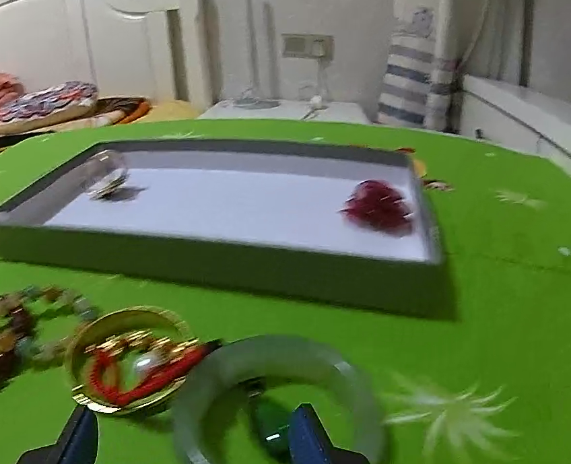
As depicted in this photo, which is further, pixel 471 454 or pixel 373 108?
pixel 373 108

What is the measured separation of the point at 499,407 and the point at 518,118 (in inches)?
24.19

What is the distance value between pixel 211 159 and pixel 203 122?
20.0cm

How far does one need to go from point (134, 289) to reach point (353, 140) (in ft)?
1.075

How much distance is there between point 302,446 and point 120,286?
0.160 meters

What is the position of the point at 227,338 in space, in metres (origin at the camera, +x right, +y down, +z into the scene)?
(-0.027, 0.050, 0.189)

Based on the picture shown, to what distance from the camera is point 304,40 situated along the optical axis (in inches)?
53.09

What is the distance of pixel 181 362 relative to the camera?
13.7 cm

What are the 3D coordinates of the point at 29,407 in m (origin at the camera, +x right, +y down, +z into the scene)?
(-0.110, 0.074, 0.144)

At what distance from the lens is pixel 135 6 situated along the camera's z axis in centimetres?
127.4

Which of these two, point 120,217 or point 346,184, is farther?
point 346,184

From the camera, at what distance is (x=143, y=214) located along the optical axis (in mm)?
295

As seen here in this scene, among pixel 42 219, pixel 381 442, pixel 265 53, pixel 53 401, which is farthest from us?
pixel 265 53

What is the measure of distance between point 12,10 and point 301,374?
1.808 metres

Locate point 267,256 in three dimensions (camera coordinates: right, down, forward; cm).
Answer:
(-0.9, 1.2, 20.4)

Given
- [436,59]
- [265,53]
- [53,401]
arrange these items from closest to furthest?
[53,401] < [436,59] < [265,53]

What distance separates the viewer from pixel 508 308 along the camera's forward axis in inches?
8.51

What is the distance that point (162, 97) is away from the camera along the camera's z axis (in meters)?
1.447

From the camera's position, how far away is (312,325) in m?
0.199

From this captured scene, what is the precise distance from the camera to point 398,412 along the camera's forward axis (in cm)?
15.5

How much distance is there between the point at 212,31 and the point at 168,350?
142.0cm

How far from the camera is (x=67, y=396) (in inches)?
5.98

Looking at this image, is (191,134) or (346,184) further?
(191,134)
